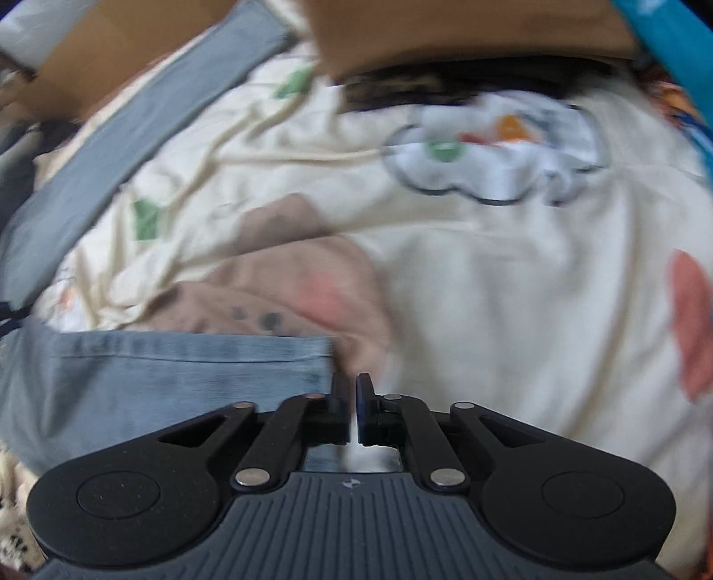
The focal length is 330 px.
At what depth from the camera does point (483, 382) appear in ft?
0.571

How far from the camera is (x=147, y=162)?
323mm

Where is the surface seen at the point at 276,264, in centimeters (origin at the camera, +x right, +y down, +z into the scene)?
(-5.2, -2.7, 22.4)

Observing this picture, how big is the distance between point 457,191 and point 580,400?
0.150 metres

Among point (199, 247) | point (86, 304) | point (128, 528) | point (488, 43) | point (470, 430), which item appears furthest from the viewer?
point (86, 304)

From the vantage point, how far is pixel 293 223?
22.0 centimetres

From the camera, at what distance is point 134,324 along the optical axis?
0.257 metres

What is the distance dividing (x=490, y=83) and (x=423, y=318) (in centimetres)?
18.8

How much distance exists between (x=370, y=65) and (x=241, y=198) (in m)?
0.148

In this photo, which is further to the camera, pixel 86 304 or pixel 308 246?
pixel 86 304

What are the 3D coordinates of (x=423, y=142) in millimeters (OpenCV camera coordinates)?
(49, -111, 206)

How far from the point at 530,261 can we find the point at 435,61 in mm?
160

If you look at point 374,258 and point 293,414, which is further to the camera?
point 374,258

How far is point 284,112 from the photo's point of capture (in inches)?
10.07

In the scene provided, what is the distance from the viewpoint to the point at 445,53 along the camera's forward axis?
0.180 m

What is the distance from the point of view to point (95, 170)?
0.370 m

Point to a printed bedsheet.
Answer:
(512, 312)

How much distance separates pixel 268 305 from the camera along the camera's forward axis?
0.218 meters
